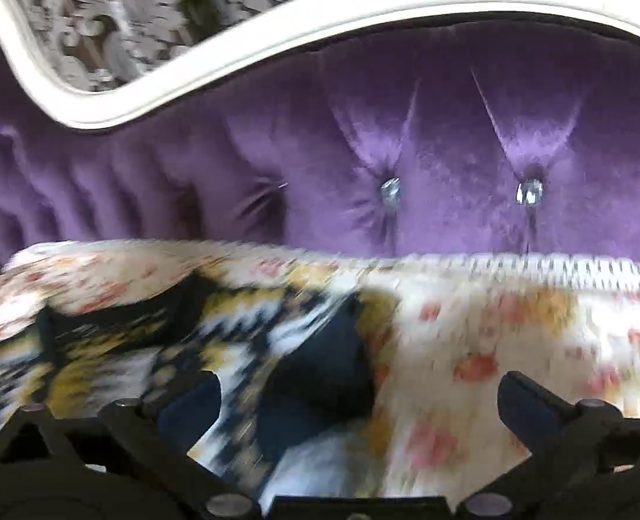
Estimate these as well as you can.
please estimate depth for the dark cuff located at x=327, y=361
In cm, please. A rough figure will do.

Around 21 cm.

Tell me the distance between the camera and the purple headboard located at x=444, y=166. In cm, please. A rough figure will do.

Around 25 cm.

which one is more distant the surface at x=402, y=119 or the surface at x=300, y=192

The surface at x=300, y=192.

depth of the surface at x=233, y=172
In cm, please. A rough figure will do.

Around 33 cm.

